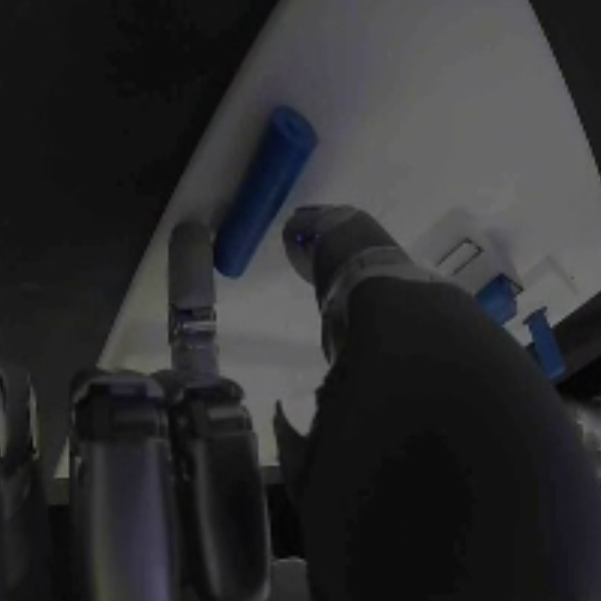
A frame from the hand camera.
1. distance from camera to the blue peg at (271, 187)?
about 0.117 m
2. Checking: how far is pixel (34, 43) from my camera right now?
about 0.081 m
3. Given 0.05 m, is pixel (4, 232) nearer the camera than that? Write 1 for yes and 0 for no.
0
4. Let me know the depth of pixel (584, 341).
about 0.497 m
